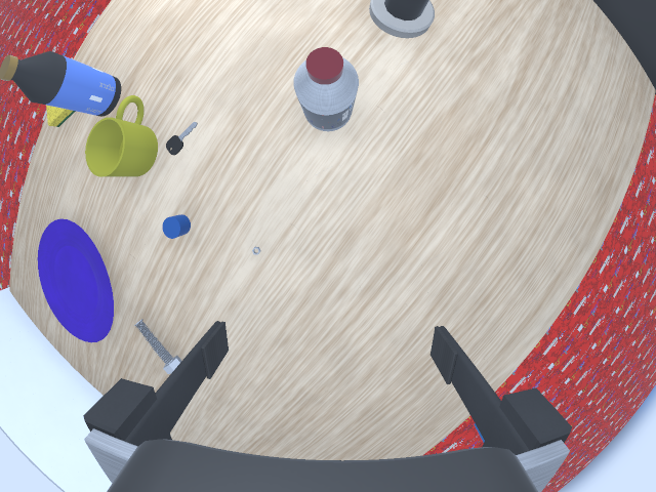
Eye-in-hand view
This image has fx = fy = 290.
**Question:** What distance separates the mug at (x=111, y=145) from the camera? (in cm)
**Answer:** Around 32.5 cm.

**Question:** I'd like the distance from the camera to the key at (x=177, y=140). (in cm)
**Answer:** Its depth is about 34.7 cm.

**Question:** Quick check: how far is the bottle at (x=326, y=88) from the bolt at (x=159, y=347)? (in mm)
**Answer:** 439 mm

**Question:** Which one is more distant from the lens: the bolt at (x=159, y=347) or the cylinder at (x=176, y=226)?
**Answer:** It's the bolt.

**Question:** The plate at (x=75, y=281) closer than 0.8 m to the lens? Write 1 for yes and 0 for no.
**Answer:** 1

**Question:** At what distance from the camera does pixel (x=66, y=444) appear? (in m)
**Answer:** Pixel (x=66, y=444) sits about 0.296 m away.

